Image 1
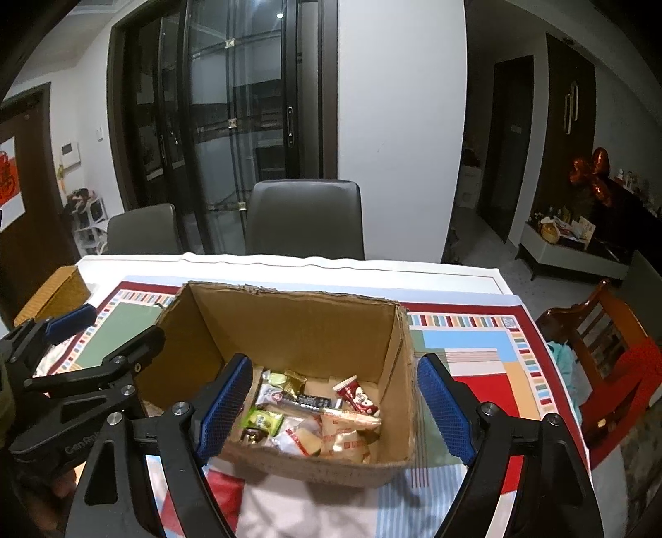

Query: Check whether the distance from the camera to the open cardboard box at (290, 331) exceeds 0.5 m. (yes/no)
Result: No
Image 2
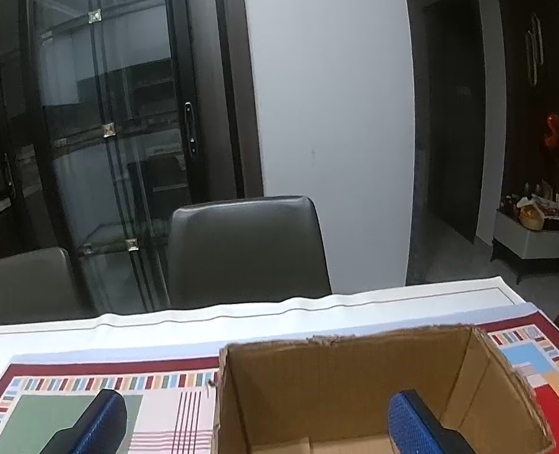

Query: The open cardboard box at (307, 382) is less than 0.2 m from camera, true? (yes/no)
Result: No
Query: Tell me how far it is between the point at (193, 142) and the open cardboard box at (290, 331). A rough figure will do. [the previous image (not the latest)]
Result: About 1.51 m
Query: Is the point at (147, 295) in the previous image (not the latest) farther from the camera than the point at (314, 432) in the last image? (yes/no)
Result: Yes
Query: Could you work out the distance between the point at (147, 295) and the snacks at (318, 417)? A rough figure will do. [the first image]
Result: About 0.48 m
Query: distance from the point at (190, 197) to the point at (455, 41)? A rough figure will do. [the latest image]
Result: About 2.66 m
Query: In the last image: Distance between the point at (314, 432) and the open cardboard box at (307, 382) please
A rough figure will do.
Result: About 0.08 m
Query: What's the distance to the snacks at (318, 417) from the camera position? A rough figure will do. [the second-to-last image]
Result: About 0.25 m
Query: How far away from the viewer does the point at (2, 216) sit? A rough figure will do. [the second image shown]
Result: About 1.59 m
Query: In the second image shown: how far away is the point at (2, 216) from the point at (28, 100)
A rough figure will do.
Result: About 0.82 m
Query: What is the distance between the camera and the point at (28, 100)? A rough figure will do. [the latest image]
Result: About 1.17 m
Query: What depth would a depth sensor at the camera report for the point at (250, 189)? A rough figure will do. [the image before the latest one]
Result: About 1.36 m
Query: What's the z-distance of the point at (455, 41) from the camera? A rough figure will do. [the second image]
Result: About 2.50 m
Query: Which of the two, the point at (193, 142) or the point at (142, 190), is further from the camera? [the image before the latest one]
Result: The point at (142, 190)
